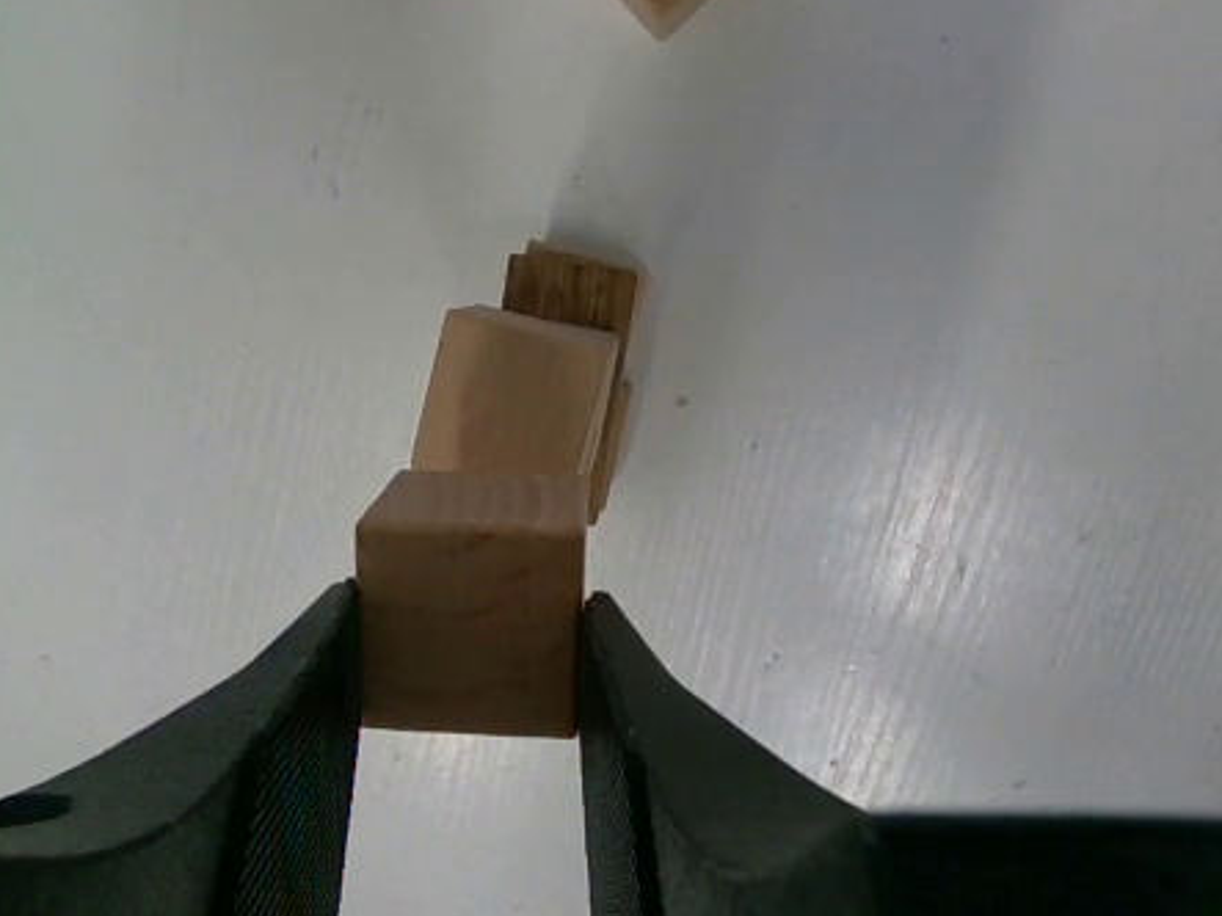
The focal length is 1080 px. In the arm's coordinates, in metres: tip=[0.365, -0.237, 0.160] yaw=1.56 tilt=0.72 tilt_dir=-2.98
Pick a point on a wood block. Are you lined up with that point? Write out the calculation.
Wood block: pixel (473, 558)
Where the gripper would land if lowered vertically: (471, 609)
Offset right in the picture ~ 0.001 m
Offset up in the picture ~ 0.009 m
Picture right, in the arm's axes = (cos(yaw), sin(yaw)) = (cos(1.56), sin(1.56)) = (0.011, 1.000)
Picture up, in the arm's axes = (-sin(yaw), cos(yaw)) = (-1.000, 0.011)
Move = offset right * picture right + offset up * picture up = 0.001 * (0.011, 1.000) + 0.009 * (-1.000, 0.011) = (-0.009, 0.001) m
Goal = tip + move = (0.365, -0.237) + (-0.009, 0.001) = (0.356, -0.236) m
Distance to move = sqrt((-0.009)**2 + 0.001**2) = 0.009 m
Lined up (within 0.02 m)? 0.009 < 0.02, so yes
